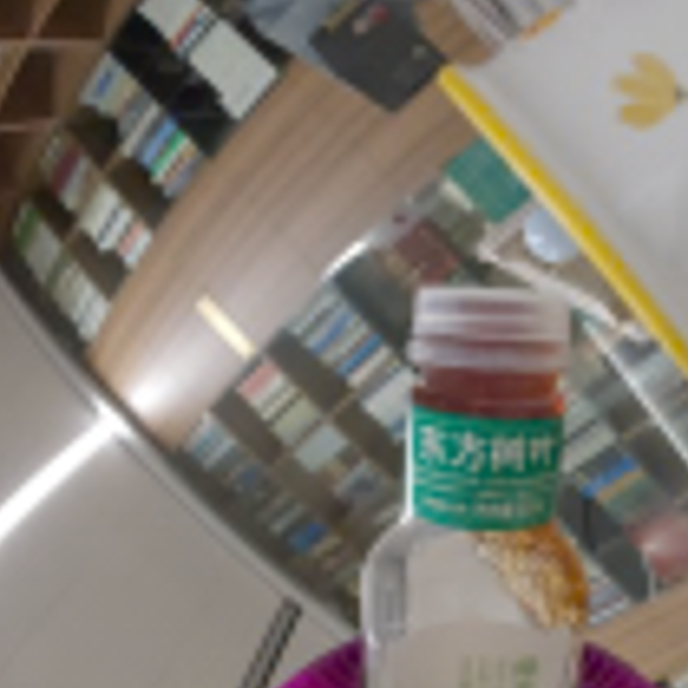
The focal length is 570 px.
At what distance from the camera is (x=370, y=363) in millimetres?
2505

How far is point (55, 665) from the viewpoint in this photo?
199.9 cm

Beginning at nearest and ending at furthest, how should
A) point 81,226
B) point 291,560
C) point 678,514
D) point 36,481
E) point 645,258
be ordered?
point 645,258, point 678,514, point 36,481, point 81,226, point 291,560

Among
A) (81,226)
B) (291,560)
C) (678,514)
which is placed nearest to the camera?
(678,514)

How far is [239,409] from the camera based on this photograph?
282.1cm

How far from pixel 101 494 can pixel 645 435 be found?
8.906 feet

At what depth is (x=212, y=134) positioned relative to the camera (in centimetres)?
256.8

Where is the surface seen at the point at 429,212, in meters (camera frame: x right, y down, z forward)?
(0.316, -0.519, 2.197)

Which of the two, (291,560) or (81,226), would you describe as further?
(291,560)

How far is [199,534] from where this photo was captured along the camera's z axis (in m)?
3.059

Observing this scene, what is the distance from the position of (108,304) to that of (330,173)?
1.407 metres

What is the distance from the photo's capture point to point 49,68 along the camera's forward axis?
2477mm

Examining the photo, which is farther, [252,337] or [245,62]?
[252,337]

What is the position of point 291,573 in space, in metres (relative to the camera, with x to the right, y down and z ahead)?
(-0.341, 1.292, 3.110)

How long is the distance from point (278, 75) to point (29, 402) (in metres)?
2.106

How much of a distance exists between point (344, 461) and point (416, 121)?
1.582m

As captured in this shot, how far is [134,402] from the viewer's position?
10.034 feet

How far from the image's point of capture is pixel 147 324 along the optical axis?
283.2 cm

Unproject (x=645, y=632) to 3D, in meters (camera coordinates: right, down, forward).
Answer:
(1.605, 1.573, 2.532)

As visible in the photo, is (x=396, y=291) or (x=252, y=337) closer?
(x=396, y=291)

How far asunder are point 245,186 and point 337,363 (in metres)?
0.885

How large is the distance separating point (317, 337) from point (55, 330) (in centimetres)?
170.0

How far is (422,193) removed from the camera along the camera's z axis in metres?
2.179
